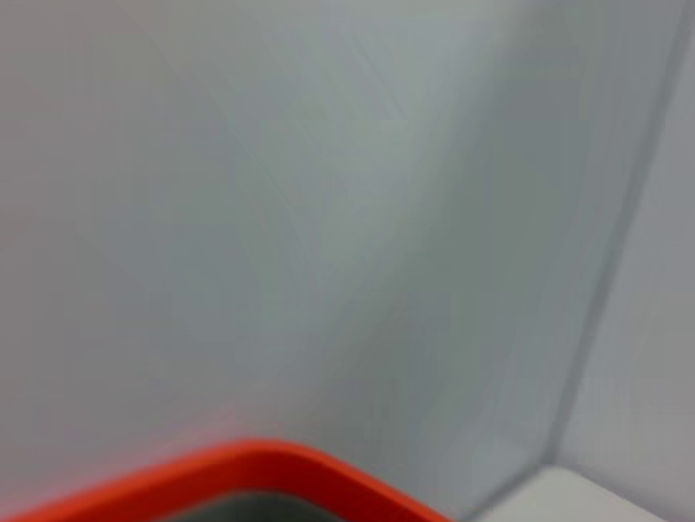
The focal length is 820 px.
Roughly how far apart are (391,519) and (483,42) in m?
0.285

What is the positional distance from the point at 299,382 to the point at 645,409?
49.2cm

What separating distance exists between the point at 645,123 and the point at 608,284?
0.159 m

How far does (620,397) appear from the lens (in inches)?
32.88

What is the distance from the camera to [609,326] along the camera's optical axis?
83.1 centimetres

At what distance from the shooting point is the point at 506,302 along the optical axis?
67.2 cm

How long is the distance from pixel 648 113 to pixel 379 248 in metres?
0.415

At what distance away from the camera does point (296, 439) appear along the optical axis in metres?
0.474

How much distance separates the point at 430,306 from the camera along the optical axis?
1.852ft

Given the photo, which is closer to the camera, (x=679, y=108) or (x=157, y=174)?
(x=157, y=174)

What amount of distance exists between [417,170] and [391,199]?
0.027 meters

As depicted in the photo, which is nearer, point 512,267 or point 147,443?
point 147,443

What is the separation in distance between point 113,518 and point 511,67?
36.8cm

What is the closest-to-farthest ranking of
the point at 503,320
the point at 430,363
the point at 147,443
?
the point at 147,443, the point at 430,363, the point at 503,320

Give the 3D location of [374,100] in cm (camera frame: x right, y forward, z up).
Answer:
(1.4, 42.6, 8.3)

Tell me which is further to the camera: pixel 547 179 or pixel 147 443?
pixel 547 179

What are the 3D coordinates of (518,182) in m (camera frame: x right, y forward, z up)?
(0.126, 0.615, 0.058)

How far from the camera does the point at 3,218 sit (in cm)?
27.0

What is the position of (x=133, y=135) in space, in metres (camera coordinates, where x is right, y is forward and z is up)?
(-0.080, 0.303, 0.047)

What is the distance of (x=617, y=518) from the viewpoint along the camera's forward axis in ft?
2.592

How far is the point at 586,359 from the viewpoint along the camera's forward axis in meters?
0.847

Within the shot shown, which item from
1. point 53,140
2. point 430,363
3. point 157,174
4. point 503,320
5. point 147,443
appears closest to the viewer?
point 53,140

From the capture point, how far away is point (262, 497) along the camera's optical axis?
1.330 ft
